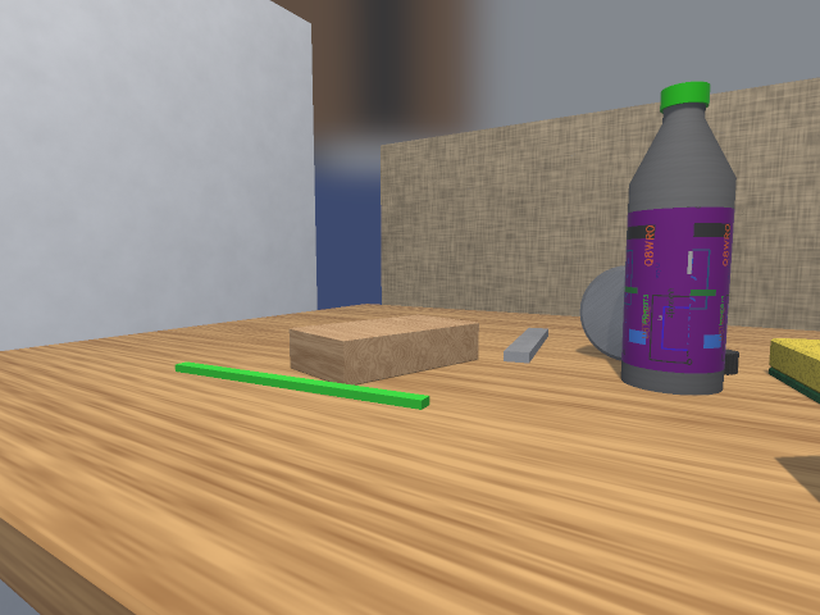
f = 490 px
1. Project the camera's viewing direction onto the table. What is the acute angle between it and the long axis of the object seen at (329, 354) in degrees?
49°
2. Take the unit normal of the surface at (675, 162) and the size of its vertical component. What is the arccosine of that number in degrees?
64°
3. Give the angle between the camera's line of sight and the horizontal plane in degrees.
6°
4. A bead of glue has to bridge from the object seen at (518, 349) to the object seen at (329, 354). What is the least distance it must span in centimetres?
2 cm
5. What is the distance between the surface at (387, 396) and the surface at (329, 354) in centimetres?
7 cm
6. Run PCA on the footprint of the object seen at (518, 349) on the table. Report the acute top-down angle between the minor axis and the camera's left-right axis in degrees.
22°
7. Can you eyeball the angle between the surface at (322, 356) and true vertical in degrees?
0°
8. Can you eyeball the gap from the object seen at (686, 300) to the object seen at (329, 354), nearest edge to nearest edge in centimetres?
12 cm
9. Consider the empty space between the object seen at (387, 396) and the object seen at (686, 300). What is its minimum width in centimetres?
15 cm
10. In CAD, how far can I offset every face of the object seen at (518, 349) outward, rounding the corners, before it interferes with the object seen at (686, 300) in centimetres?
8 cm
